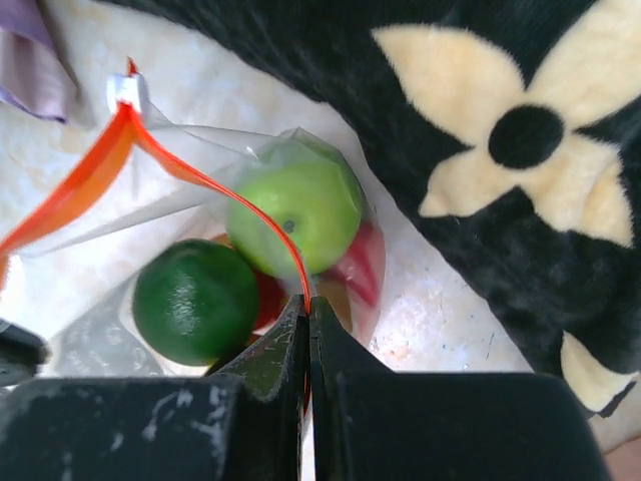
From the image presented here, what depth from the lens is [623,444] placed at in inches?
13.05

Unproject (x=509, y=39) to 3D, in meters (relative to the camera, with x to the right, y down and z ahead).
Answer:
(0.076, -0.082, 0.156)

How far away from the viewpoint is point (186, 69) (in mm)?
337

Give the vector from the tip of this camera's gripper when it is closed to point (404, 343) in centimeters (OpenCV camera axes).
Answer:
(7.7, 6.7, 19.4)

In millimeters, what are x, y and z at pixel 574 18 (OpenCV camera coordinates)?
(96, -85, 147)

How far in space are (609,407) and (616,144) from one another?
0.252 meters

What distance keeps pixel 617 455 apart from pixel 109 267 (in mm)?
473

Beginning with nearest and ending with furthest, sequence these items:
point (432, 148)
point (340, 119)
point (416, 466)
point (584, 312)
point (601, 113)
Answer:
point (416, 466) < point (601, 113) < point (432, 148) < point (584, 312) < point (340, 119)

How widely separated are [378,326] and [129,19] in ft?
1.127

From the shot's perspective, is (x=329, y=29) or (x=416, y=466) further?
(x=329, y=29)

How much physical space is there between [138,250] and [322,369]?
0.324 metres

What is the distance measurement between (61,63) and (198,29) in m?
0.159

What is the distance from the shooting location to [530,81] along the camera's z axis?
0.537ft

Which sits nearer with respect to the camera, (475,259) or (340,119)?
(475,259)

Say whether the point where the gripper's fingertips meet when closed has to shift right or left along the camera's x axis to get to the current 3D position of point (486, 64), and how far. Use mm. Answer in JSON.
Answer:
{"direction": "right", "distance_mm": 74}

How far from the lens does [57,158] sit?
357 mm

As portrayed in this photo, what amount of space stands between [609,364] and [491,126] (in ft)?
0.549

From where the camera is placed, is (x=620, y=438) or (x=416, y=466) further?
(x=620, y=438)

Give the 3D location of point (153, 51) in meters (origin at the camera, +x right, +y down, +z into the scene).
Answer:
(-0.145, -0.167, 0.338)

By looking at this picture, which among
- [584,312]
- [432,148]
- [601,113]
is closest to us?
[601,113]

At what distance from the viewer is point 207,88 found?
0.337 m

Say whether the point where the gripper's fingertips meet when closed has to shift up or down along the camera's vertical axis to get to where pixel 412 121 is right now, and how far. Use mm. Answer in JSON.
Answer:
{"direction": "up", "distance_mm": 84}

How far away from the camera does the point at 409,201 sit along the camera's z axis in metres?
0.265

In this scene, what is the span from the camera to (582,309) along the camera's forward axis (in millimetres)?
231

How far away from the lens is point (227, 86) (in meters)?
0.335

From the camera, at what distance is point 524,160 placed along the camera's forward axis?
185 mm

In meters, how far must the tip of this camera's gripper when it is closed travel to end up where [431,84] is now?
0.113
